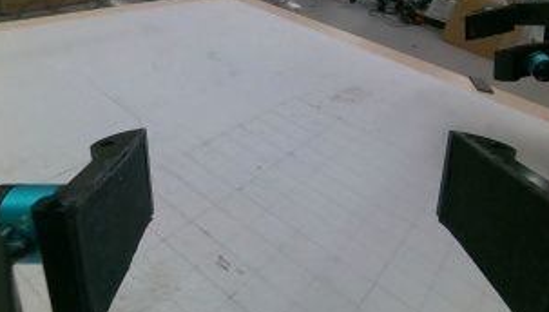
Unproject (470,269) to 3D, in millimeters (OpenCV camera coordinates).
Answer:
(111, 64, 230)

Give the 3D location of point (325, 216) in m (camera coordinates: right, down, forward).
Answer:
(0.031, 0.037, 0.243)

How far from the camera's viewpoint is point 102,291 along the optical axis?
0.242ft

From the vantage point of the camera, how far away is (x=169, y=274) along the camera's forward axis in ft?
0.624

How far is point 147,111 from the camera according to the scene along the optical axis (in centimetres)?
30.1

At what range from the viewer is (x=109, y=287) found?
0.255ft

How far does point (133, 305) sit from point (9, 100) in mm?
200

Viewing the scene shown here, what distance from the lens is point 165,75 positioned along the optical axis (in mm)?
354

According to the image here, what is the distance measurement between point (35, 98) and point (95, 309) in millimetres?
271

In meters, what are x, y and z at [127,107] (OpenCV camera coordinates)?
(-0.115, -0.037, 0.300)

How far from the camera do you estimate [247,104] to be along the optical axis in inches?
13.29

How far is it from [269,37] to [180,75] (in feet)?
0.552

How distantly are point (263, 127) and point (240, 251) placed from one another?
0.125 m

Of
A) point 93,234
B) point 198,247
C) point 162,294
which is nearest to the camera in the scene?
point 93,234

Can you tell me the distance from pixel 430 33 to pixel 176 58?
3.100 metres

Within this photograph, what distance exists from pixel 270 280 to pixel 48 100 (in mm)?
218

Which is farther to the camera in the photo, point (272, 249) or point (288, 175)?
point (288, 175)

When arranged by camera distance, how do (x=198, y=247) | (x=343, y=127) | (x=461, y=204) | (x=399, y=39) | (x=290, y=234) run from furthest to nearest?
1. (x=399, y=39)
2. (x=343, y=127)
3. (x=290, y=234)
4. (x=198, y=247)
5. (x=461, y=204)

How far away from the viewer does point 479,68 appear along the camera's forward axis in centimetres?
259.0

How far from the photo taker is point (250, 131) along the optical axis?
0.305 meters

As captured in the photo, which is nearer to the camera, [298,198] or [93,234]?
[93,234]

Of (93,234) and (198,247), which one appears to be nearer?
(93,234)

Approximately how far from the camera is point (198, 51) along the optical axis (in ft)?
1.345
